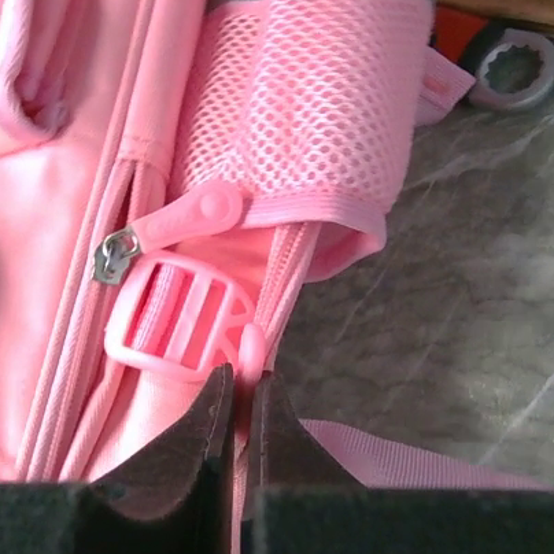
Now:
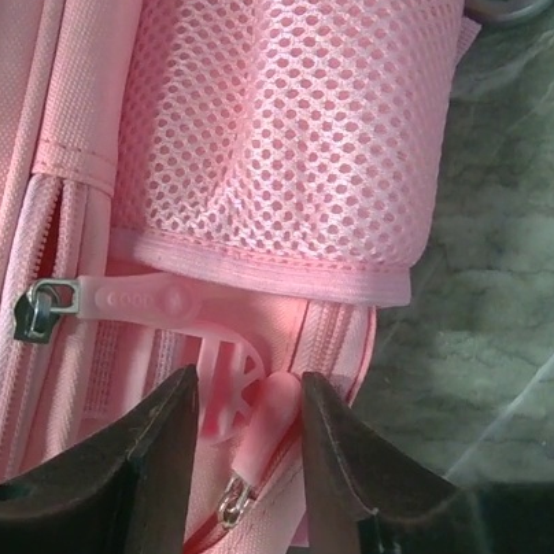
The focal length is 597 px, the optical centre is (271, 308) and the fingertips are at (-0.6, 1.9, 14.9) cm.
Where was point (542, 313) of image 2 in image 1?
[549, 333]
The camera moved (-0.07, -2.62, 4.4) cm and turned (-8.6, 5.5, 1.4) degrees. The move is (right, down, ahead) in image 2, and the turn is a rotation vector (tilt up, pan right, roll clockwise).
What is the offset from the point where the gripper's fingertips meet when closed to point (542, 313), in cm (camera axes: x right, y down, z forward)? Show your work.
In image 1: (549, 333)
Lens distortion: small
Without the rotation = (549, 333) rotated by (8.6, -5.5, -1.4) degrees = (483, 238)
Parallax in y = 238 − 313 = -75 px
Pixels from centre = 238 − 308 = -70 px
Depth = (focal length × move down − pixels from centre × move ahead) / parallax = (597 × (-2.62) − (-70) × 4.4) / (-75) = (-1564.14 − (-308)) / (-75) = -1256.14 / (-75) = 16.7 cm
Right of the camera = (x − centre x) × depth / focal length = (542 − 271) × 16.7 / 597 = 7.6 cm
Down from the camera = (y − centre y) × depth / focal length = (313 − 308) × 16.7 / 597 = 0.1 cm
From the fingertips = (right, down, depth) − fingertips = (7.6, 0.1, 16.7) − (-0.6, 1.9, 14.9) = (8.2, -1.8, 1.8) cm
Would the fingertips close on that exact spot? no
